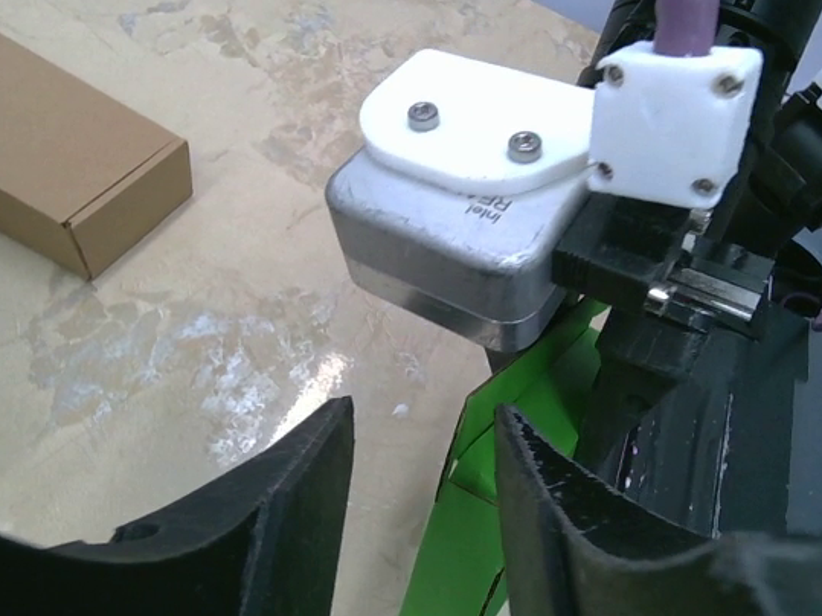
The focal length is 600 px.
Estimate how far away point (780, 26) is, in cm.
15.6
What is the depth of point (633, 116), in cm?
7.8
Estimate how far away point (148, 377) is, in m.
0.34
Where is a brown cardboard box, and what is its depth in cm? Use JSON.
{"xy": [64, 170], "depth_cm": 33.0}
